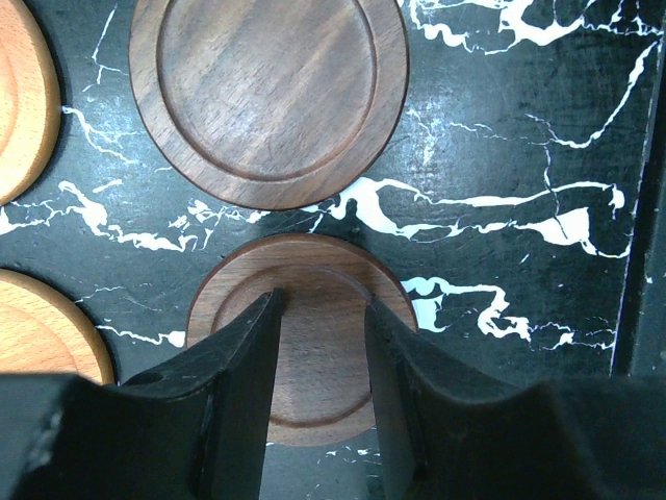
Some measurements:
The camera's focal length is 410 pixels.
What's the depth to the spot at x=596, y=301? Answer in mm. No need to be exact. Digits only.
157
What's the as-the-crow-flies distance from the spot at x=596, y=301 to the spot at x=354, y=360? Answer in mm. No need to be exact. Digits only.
97
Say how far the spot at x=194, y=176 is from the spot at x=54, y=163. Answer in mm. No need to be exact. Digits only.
53
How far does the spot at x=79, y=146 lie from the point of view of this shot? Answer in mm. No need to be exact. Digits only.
142
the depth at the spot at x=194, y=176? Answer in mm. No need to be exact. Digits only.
137
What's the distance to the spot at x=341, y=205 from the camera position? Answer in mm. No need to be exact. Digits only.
148
